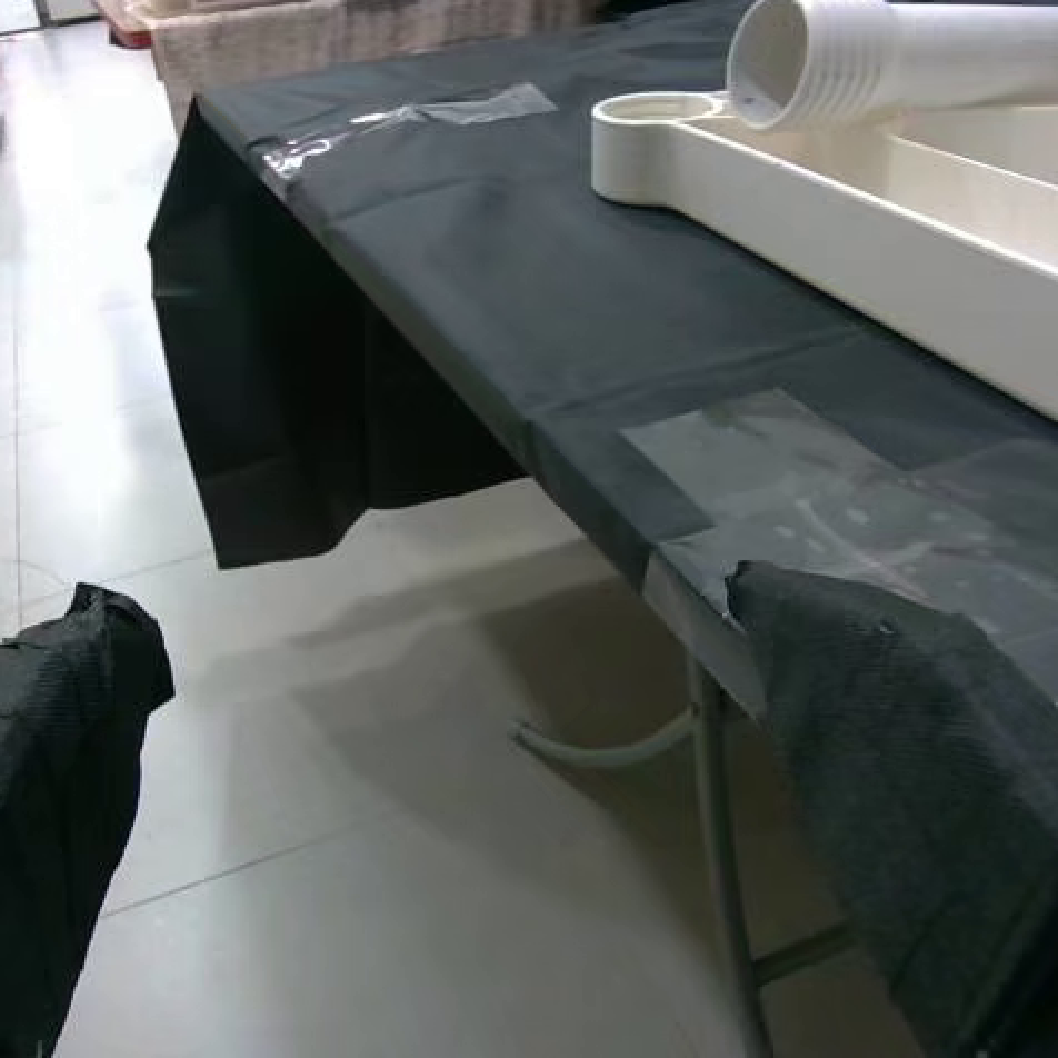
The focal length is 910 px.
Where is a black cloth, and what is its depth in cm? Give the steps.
Pixel: (943, 774)
Opposite edges: (876, 588), (1037, 1012)
Apparent size = √((1037 − 876)² + (1012 − 588)²) = 454 px
Physical size ≈ 3.5 cm
Distance from the camera = focal length × physical size / apparent size = 910 × 3.5 / 454 = 7.0 cm
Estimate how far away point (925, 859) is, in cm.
7.3
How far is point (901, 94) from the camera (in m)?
0.353
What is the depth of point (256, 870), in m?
0.924
